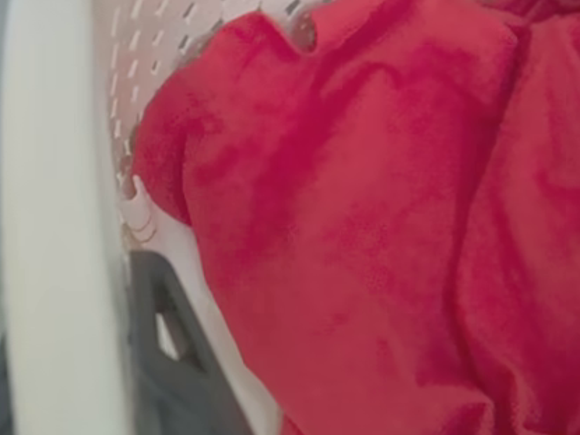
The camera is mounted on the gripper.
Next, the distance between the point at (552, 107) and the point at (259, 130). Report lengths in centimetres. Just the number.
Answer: 8.0
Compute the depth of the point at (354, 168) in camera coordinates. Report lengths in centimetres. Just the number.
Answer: 20.6
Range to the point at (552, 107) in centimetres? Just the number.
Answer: 21.2
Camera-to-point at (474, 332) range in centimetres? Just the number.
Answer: 20.3
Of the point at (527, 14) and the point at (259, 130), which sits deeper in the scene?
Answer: point at (527, 14)
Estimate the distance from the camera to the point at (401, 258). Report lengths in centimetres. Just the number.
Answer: 20.9
